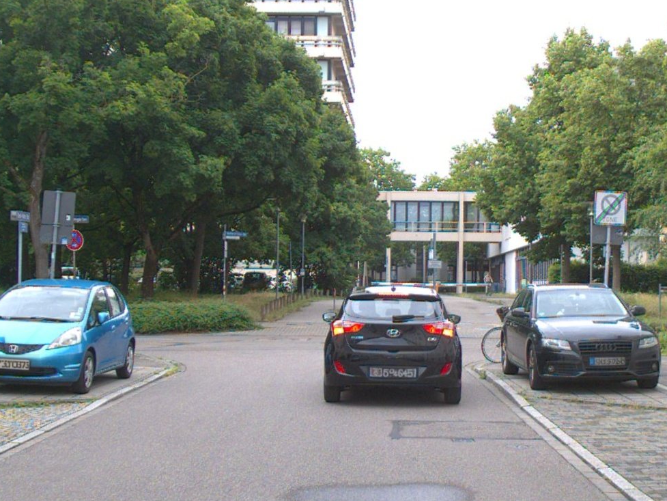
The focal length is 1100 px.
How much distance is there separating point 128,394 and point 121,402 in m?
1.03

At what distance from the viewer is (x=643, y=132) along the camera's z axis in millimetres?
50683

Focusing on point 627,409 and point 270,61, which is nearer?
point 627,409

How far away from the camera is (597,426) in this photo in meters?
11.8

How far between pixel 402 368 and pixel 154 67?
23.2 m

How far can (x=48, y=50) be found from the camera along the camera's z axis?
34072 mm

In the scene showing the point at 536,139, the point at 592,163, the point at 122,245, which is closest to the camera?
the point at 592,163

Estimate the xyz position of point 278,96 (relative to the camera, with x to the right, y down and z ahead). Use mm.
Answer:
(-1887, -5105, 38757)

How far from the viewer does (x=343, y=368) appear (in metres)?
13.7

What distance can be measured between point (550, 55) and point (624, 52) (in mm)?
8618

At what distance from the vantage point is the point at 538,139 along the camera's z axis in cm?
5507

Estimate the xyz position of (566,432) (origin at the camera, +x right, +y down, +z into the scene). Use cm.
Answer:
(242, 180, 1129)

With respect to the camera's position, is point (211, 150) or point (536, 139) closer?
point (211, 150)

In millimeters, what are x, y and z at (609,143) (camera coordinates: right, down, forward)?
(13002, -4779, 51479)

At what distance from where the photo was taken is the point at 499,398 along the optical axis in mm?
14742

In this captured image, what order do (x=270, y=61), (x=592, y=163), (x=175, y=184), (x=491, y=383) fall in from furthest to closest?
(x=592, y=163), (x=270, y=61), (x=175, y=184), (x=491, y=383)

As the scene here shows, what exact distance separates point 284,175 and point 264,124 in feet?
6.99

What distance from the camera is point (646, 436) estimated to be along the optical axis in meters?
10.9

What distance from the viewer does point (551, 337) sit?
14.9 metres

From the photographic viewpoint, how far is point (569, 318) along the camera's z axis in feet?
51.3

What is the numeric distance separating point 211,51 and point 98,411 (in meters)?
28.6

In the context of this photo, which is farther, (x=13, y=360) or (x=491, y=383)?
(x=491, y=383)

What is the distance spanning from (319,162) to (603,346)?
85.2 ft
